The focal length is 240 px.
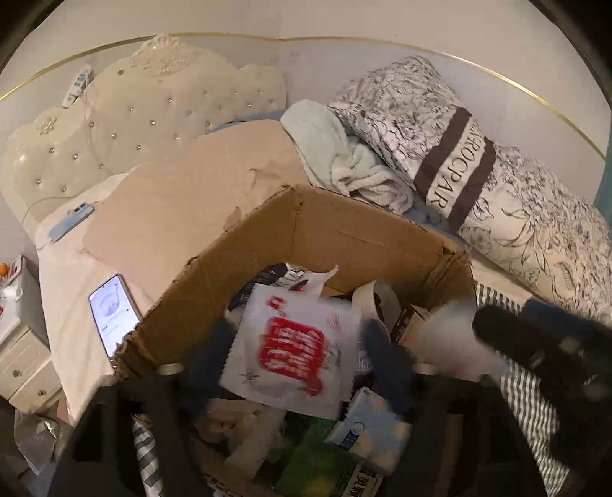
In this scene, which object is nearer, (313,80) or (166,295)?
(166,295)

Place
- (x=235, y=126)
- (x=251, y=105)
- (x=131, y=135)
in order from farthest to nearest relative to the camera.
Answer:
(x=251, y=105) > (x=131, y=135) > (x=235, y=126)

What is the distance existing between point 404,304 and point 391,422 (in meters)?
0.180

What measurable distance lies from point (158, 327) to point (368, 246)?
22.8cm

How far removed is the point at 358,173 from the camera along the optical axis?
0.508m

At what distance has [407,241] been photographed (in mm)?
242

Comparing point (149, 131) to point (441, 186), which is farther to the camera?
point (149, 131)

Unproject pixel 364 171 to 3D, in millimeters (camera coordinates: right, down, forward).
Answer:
(156, -209, 500)

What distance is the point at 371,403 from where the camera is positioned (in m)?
0.141

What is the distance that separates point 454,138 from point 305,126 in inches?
13.50

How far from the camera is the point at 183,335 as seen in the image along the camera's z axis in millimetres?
162

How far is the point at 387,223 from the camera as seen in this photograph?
24.4 cm

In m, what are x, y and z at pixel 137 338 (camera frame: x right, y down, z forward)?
(-0.099, 0.047, 0.117)

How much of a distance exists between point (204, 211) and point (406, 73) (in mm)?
743

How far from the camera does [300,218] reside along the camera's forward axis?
11.43 inches

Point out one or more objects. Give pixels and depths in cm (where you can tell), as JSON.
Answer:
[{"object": "flat cardboard sheet", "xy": [191, 206], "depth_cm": 32.4}, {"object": "lit phone", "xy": [114, 313], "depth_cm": 27.0}, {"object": "tissue pack", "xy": [371, 424], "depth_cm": 12.9}, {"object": "green box", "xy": [321, 466]}, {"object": "mint towel", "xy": [336, 153], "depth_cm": 49.5}, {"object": "floral pillow", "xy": [478, 171], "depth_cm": 33.8}]

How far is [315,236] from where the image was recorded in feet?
0.967

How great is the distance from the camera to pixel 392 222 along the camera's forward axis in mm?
241
